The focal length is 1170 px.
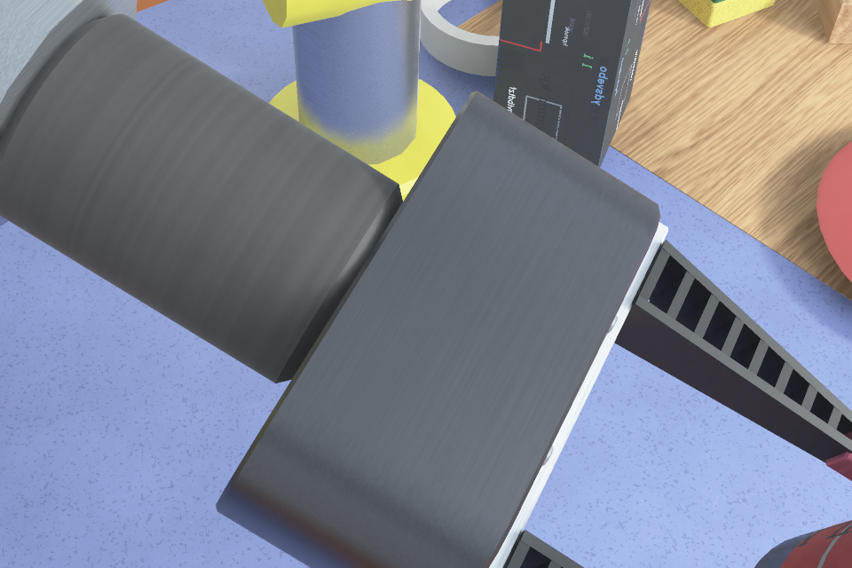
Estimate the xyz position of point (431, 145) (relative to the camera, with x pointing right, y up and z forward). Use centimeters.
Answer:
(0.3, 7.5, 63.6)

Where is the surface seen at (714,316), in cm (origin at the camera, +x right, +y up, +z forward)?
(6.9, -0.8, 28.2)

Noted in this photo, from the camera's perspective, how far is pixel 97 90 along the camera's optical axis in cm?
23.6

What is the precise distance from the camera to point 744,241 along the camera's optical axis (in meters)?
0.65

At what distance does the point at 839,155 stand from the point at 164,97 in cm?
51.4

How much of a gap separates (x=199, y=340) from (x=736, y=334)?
0.37 meters

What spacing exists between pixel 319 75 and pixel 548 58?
0.12 meters

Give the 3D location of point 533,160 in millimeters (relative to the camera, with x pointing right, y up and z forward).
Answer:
(24, 27, 257)

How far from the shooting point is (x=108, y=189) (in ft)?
0.77

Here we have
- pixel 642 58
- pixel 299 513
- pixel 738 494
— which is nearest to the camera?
pixel 299 513

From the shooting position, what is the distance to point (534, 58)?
24.68 inches

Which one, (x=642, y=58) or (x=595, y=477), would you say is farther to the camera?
(x=642, y=58)

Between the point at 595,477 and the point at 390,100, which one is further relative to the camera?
the point at 390,100

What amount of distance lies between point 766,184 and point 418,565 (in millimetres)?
502

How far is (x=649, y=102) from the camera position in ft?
2.35

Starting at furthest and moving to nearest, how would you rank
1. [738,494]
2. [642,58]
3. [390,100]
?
[642,58] > [390,100] > [738,494]

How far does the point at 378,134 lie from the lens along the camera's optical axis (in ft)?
2.00

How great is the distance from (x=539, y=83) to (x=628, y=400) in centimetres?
18.2

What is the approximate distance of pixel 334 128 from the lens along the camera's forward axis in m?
0.61

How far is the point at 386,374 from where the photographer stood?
0.23 meters

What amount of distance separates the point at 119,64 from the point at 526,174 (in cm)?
8.8

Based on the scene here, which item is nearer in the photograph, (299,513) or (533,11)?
(299,513)

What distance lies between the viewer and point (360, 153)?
2.025 ft
